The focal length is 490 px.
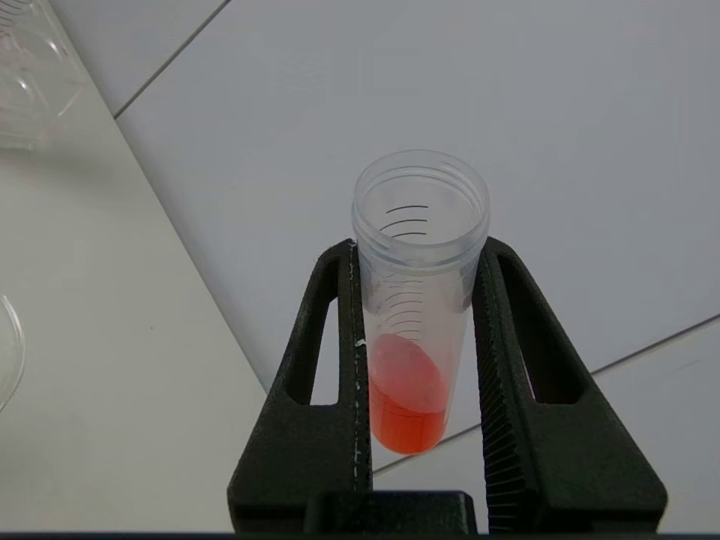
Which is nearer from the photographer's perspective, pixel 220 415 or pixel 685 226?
pixel 685 226

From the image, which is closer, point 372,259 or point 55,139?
point 372,259

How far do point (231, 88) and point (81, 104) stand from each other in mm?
136

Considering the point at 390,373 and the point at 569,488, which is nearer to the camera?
the point at 569,488

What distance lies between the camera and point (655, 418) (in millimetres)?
325

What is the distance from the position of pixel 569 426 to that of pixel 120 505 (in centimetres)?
28.3

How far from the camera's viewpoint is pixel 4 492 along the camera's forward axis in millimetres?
237

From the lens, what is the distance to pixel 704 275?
304mm

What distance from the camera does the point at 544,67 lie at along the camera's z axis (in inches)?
12.76

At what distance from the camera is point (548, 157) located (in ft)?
1.08

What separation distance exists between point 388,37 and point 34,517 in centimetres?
36.5

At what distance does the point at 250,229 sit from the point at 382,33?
19.0cm

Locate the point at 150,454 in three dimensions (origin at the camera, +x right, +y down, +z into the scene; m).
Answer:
(-0.131, 0.116, 0.307)

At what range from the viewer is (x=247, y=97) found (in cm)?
41.4

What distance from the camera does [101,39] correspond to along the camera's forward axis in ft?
1.52

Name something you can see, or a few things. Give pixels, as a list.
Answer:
- clear test tube [417,301]

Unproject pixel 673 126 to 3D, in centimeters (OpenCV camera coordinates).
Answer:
(19.8, -9.1, 30.1)

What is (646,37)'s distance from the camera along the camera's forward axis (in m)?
0.30
